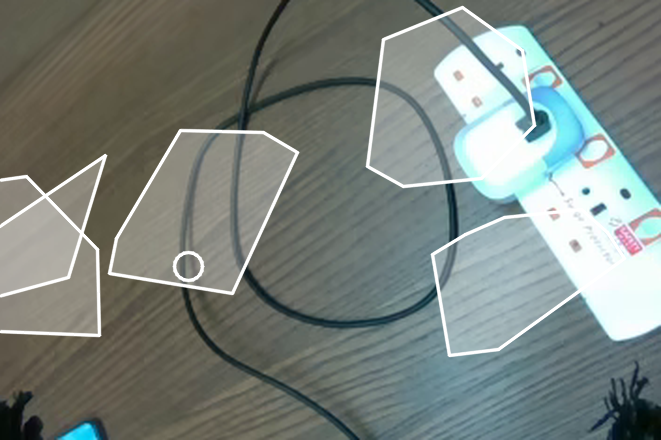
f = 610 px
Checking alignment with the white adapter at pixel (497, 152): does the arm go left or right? It's right for the white adapter at pixel (497, 152).
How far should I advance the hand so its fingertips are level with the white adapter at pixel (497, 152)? About 26.4cm along the axis.
